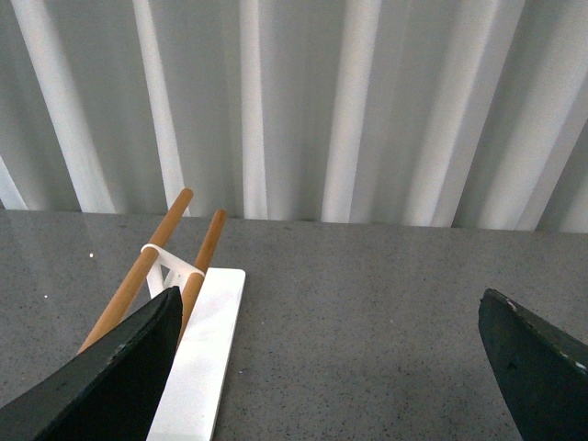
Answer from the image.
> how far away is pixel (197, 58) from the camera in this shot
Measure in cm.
around 54.3 cm
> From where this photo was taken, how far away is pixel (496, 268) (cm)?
around 58.1 cm
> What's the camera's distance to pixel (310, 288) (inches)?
around 20.5 in
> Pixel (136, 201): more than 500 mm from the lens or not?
yes
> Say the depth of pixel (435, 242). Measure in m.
around 0.640 m
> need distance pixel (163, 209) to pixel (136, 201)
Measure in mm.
around 53 mm
